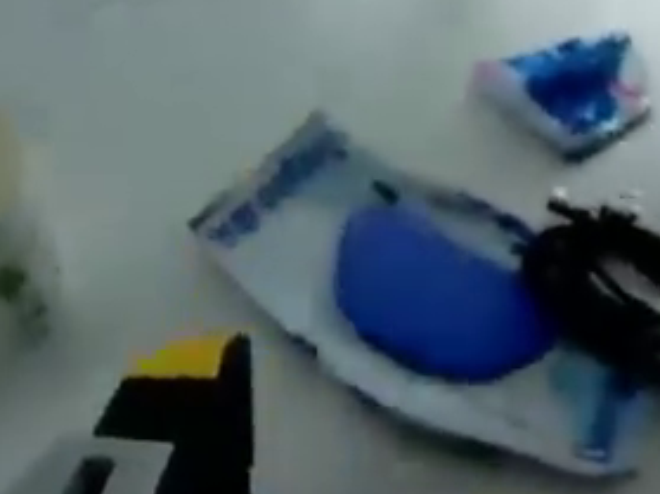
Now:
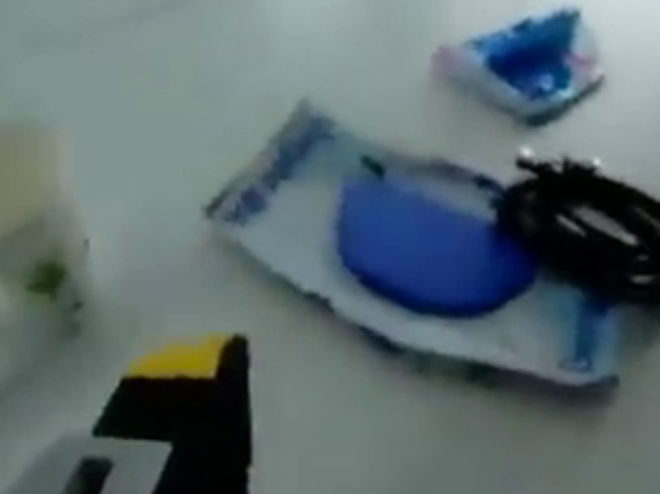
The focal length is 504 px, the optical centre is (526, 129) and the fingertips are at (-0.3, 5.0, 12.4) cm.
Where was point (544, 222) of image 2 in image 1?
[572, 277]
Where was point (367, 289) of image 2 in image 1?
[361, 338]
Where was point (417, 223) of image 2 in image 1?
[427, 264]
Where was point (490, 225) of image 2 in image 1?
[510, 275]
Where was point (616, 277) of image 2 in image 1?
[644, 354]
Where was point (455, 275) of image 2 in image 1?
[463, 330]
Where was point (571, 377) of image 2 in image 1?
[584, 466]
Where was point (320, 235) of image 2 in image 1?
[315, 268]
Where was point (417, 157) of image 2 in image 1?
[436, 186]
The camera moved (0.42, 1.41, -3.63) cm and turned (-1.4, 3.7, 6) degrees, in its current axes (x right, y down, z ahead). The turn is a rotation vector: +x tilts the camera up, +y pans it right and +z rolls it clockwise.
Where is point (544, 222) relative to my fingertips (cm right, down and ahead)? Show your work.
In image 1: (572, 277)
Lens distortion: too large to triangulate
Depth ≈ 25.7 cm
Right of the camera = (x − centre x) × depth ÷ focal length = (544 − 526) × 25.7 ÷ 504 = 0.9 cm
Down from the camera = (y − centre y) × depth ÷ focal length = (222 − 129) × 25.7 ÷ 504 = 4.7 cm
From the fingertips = (right, down, depth) − fingertips = (0.9, 4.7, 25.7) − (-0.3, 5.0, 12.4) = (1.2, -0.3, 13.3) cm
If I closed now, would that point be between the fingertips? no
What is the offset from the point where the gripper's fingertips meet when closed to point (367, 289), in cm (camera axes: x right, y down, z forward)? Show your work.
In image 1: (361, 338)
Lens distortion: too large to triangulate
Depth ≈ 21.9 cm
Right of the camera ≈ -7.4 cm
Down from the camera ≈ 7.5 cm
From the fingertips = (right, down, depth) − fingertips = (-7.4, 7.5, 21.9) − (-0.3, 5.0, 12.4) = (-7.1, 2.5, 9.5) cm
If I closed now, would that point be between the fingertips? no
